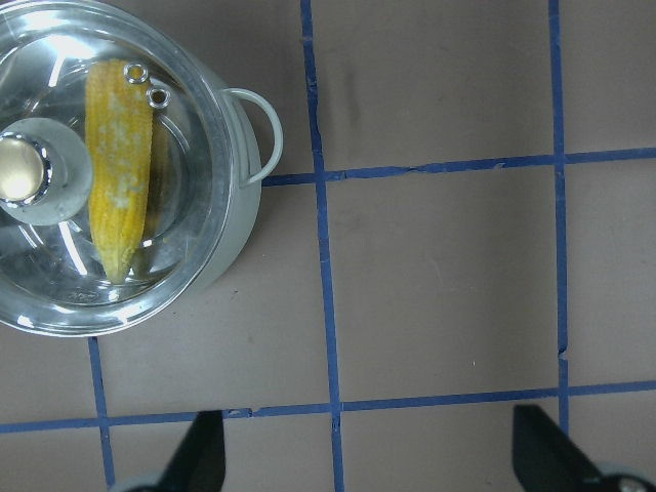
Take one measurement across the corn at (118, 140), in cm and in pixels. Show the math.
Physical span ≈ 18.1 cm
Edge pixels: (118, 60), (118, 282)
Apparent span = 282 - 60 = 222 px
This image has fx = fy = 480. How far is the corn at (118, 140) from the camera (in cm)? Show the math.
Depth = focal length · physical span / apparent span = 480 · 18.1 / 222 = 39.1 cm
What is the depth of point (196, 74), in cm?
33.5
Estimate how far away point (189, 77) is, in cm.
33.8
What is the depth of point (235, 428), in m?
0.499
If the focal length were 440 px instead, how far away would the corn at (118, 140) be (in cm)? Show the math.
Depth = focal length · physical span / apparent span = 440 · 18.1 / 222 = 35.9 cm
